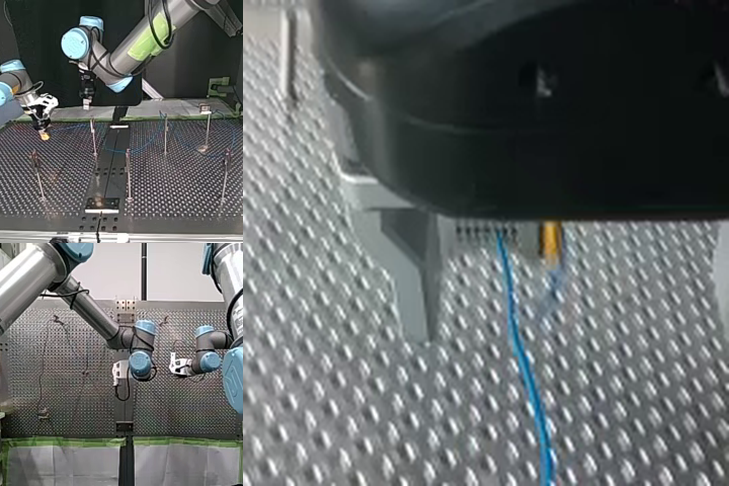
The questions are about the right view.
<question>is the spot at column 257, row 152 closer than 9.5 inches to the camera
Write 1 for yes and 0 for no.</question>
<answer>0</answer>
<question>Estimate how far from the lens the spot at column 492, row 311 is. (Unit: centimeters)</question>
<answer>49.6 centimeters</answer>
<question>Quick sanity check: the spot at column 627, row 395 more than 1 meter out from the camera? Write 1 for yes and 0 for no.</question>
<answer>0</answer>
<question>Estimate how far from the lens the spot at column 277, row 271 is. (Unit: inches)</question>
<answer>19.2 inches</answer>
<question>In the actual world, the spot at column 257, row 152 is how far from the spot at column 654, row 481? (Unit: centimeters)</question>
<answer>35.5 centimeters</answer>
